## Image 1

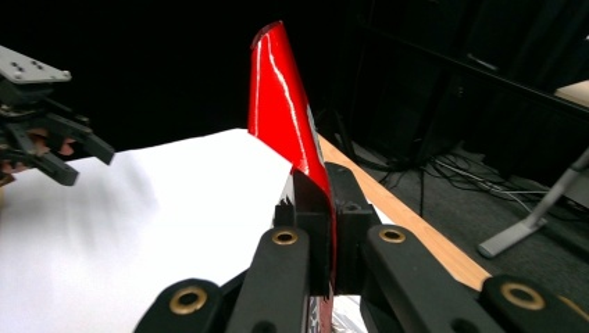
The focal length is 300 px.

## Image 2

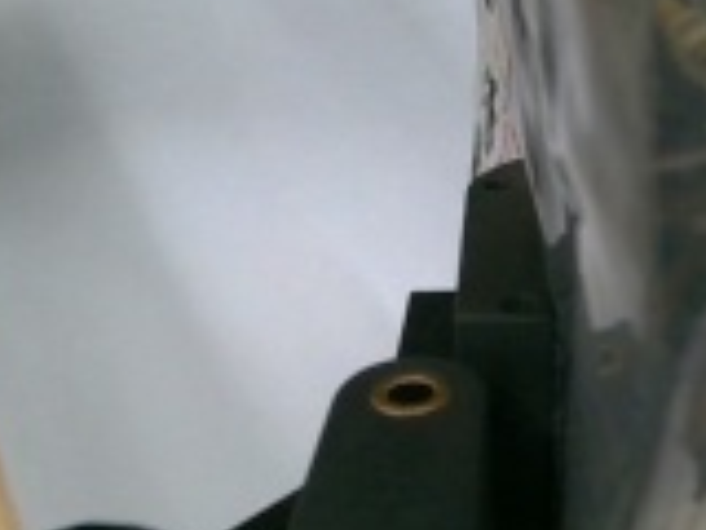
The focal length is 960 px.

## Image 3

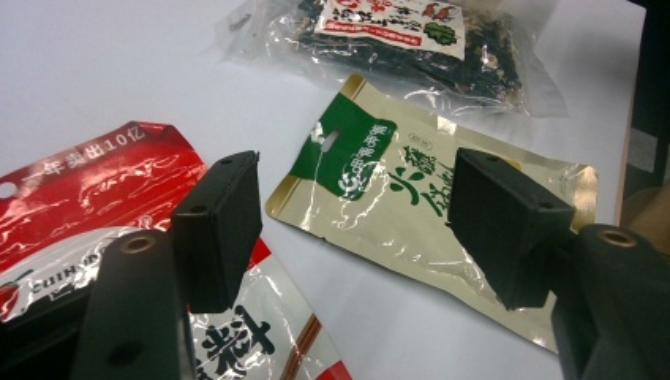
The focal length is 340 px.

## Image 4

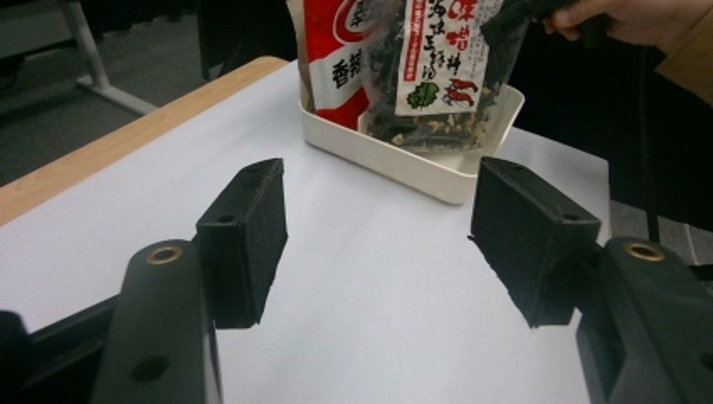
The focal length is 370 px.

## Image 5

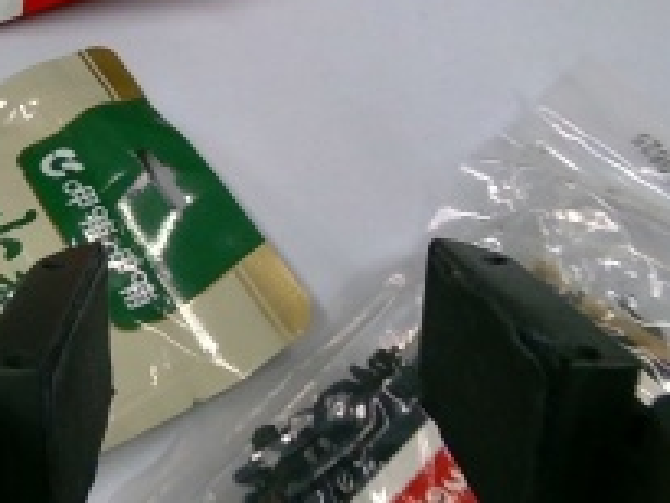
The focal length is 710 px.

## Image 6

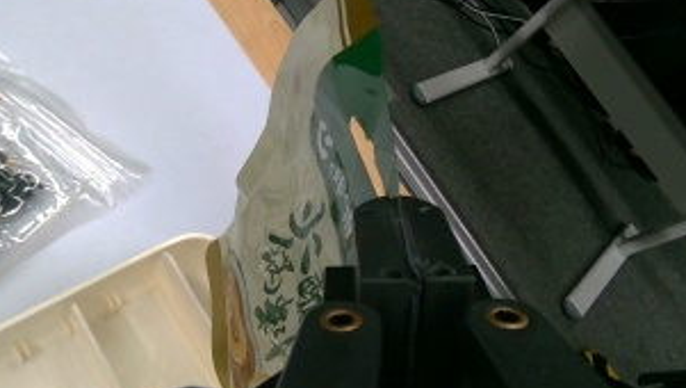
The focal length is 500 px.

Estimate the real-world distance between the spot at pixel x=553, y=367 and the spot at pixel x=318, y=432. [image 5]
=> Roughly 10.5 cm.
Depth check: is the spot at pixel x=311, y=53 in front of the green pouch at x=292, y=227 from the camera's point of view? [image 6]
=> yes
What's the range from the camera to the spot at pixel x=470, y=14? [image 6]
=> Estimated at 183.2 cm.
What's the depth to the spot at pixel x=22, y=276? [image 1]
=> The depth is 35.0 cm.
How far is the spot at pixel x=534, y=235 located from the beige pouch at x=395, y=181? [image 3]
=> approx 13.3 cm
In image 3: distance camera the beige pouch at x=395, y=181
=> Close to 20.6 cm.
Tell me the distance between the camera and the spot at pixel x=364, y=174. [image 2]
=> Looks like 41.8 cm.
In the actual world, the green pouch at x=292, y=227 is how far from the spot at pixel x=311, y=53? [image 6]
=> It comes to 5.4 cm.
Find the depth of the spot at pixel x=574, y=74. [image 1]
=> Somewhere near 153.7 cm.
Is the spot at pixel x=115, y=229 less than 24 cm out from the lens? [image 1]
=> no
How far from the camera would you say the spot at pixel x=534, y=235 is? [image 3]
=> 7.4 cm.
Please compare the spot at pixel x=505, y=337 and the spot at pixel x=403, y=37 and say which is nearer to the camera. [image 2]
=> The spot at pixel x=505, y=337.
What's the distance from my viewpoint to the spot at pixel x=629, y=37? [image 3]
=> Close to 40.5 cm.
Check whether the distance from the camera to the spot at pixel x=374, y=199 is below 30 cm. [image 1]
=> no
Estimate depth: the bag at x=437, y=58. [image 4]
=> Roughly 36.9 cm.
